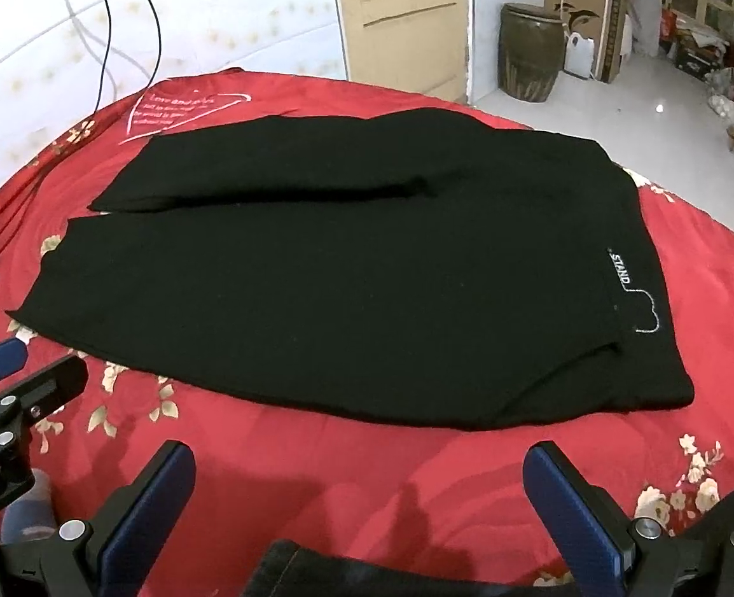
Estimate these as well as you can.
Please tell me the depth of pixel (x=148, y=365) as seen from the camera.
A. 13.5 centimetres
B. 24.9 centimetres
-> B
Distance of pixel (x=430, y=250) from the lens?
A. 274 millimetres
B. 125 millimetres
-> A
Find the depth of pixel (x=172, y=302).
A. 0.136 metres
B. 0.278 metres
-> B
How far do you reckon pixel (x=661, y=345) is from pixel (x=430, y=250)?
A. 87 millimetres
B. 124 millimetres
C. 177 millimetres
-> C
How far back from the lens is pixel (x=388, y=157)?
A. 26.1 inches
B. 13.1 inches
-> B
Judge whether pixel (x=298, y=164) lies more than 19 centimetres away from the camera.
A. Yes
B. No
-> A
